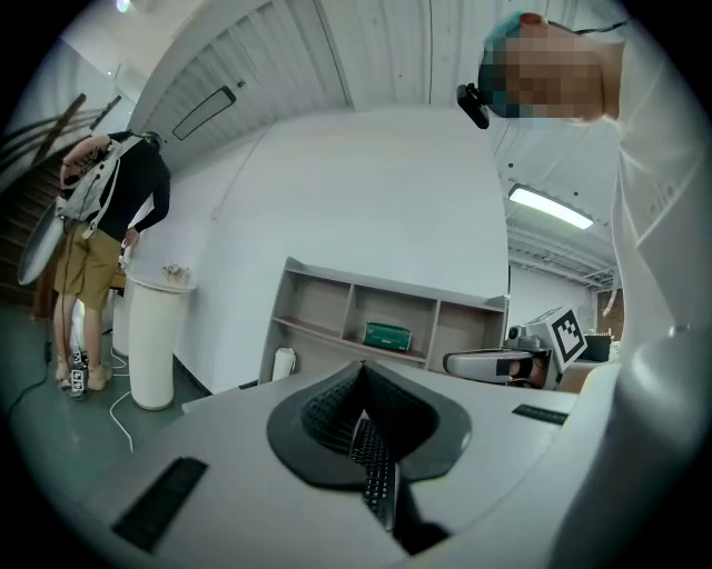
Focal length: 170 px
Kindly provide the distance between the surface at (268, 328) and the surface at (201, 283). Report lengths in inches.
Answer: 32.5 in
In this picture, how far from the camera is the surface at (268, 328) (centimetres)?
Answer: 63.7 cm
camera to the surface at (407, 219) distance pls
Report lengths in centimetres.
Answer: 76.2 cm
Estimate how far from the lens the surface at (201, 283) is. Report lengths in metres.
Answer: 0.950 m
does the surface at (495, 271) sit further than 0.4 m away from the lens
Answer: Yes
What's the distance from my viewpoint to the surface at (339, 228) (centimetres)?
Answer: 81.7 cm
